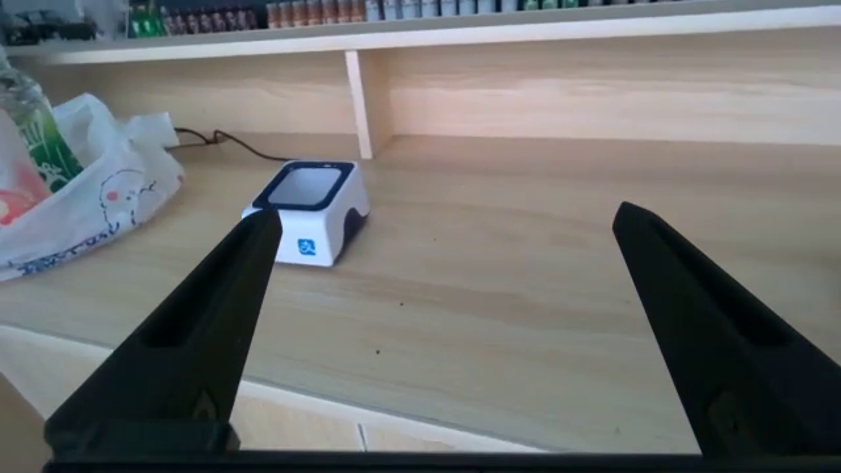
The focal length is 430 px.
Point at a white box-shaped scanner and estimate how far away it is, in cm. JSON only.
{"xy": [317, 196], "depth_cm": 43.6}
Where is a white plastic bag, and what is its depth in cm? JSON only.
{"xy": [112, 197], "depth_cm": 50.7}
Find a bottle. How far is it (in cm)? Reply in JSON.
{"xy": [24, 104], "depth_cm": 51.5}
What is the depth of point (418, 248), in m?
0.44
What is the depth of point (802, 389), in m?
0.07
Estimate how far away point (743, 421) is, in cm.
7.5
